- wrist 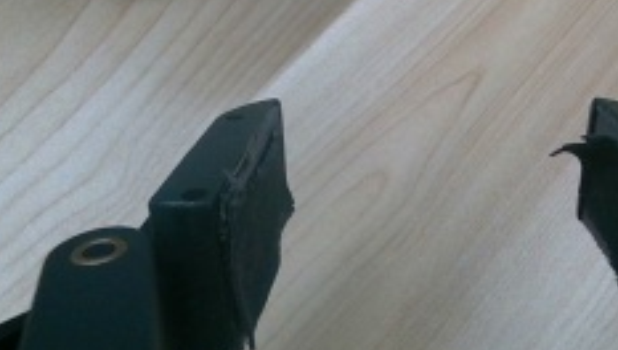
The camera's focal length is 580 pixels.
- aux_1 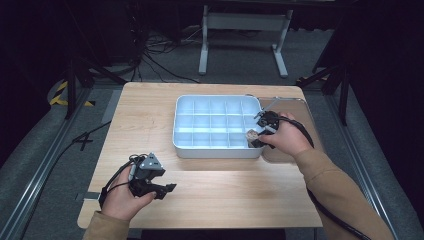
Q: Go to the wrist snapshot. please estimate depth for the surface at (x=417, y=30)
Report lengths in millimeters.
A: 196 mm
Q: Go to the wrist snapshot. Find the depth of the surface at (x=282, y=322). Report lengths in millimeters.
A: 172 mm
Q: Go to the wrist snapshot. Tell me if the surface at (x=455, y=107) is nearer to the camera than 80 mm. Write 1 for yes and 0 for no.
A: 0
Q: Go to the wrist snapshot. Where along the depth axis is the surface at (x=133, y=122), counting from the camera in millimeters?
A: 192 mm
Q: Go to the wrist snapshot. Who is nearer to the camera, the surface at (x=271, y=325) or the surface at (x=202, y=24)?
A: The surface at (x=271, y=325)
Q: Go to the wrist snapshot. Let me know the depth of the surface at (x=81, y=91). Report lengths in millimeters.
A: 195 mm
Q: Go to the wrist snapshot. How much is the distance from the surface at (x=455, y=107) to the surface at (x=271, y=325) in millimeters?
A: 90 mm
